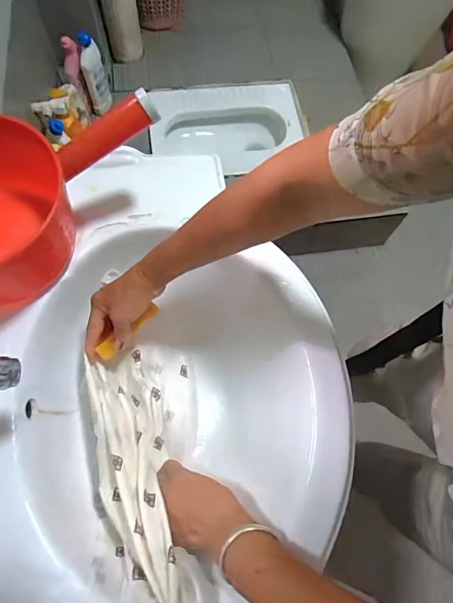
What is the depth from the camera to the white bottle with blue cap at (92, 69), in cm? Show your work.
Opposite edges: (81, 32), (106, 112)
Physical size across the view ≈ 25.0 cm
Apparent size = √((106 - 81)² + (112 - 32)²) = 84 px
Focal length ≈ 390 px
Distance = focal length × physical size / apparent size = 390 × 25.0 / 84 = 116.1 cm
